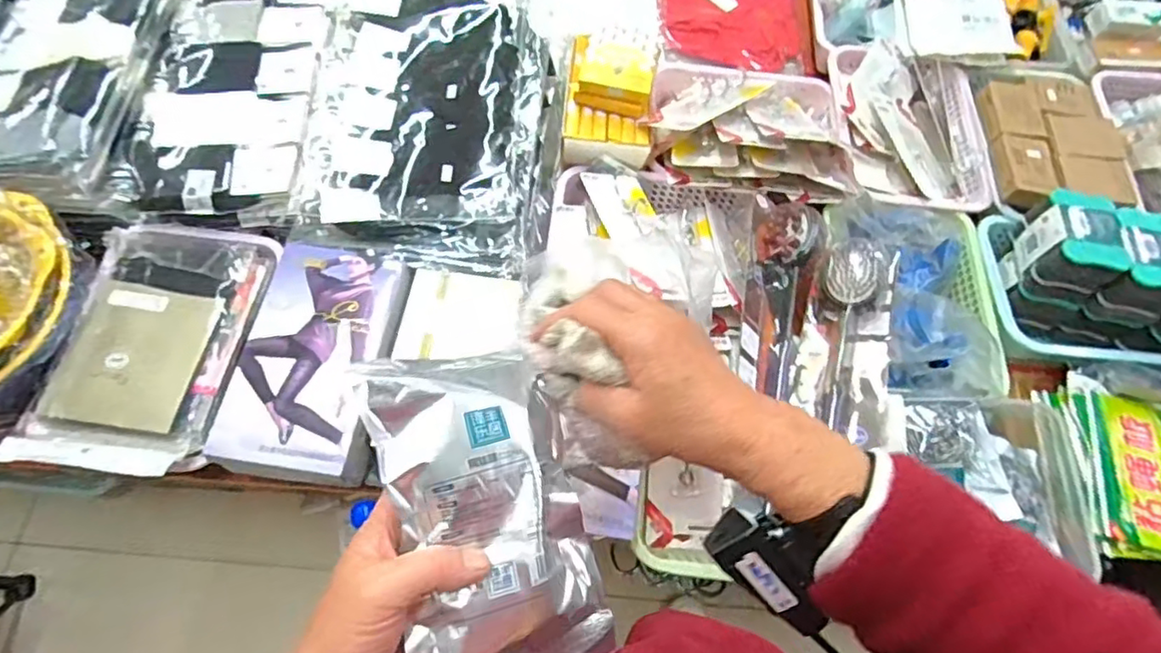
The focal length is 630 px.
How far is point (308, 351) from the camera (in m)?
0.712
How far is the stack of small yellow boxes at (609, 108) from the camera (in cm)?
88.8
